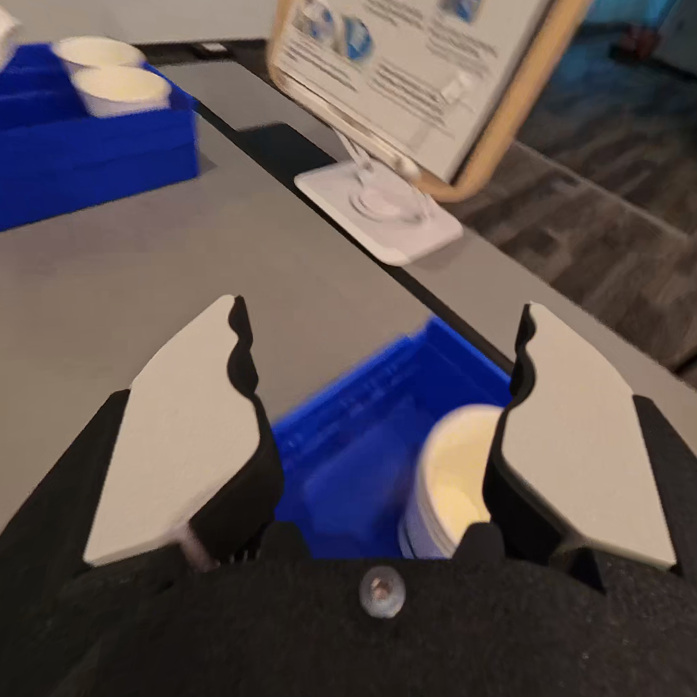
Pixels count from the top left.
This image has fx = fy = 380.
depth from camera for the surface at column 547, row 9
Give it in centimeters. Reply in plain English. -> The camera sees the surface at column 547, row 9 at a depth of 27.0 cm.
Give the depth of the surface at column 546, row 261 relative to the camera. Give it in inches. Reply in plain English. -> The z-distance from the camera to the surface at column 546, row 261 is 67.8 in.
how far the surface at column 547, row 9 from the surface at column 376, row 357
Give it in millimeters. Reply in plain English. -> The estimated distance from the surface at column 376, row 357 to the surface at column 547, row 9 is 304 mm.
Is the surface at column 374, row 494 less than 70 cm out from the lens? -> yep
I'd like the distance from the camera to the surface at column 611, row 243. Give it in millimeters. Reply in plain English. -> The surface at column 611, row 243 lies at roughly 1899 mm from the camera.
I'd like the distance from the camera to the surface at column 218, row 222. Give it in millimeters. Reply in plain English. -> The camera is separated from the surface at column 218, row 222 by 501 mm.
